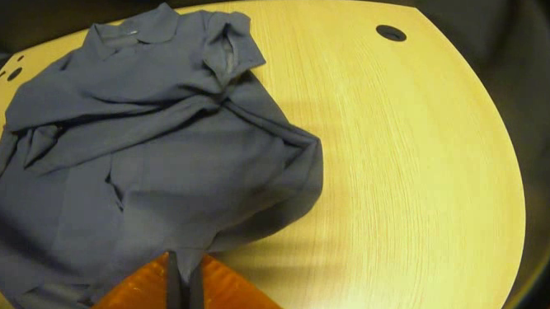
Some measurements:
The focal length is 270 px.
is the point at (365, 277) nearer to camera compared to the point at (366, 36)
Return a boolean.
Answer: True
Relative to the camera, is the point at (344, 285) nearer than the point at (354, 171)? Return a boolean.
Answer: True
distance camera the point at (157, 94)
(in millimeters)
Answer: 265 millimeters, roughly.
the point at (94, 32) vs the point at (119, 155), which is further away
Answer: The more distant is the point at (94, 32).
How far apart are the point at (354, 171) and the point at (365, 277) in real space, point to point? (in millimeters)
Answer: My estimate is 118 millimeters.
